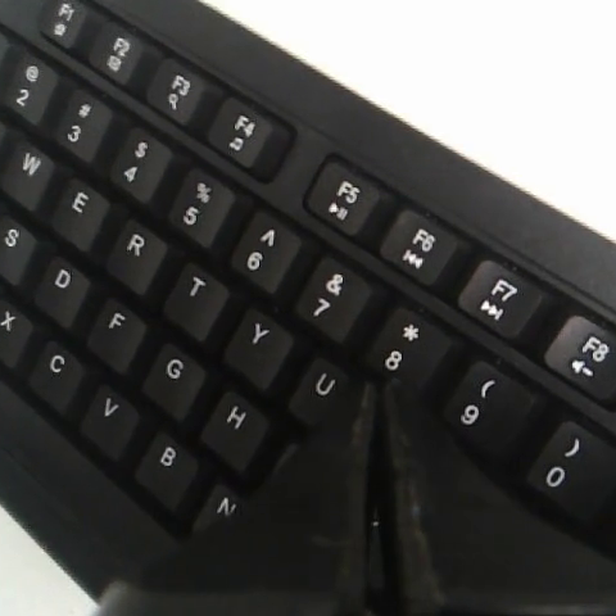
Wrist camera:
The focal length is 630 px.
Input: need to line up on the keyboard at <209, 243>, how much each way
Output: Shift 3.7 cm left and 3.2 cm up.
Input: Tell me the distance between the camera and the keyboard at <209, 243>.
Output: Estimated at 14.4 cm.
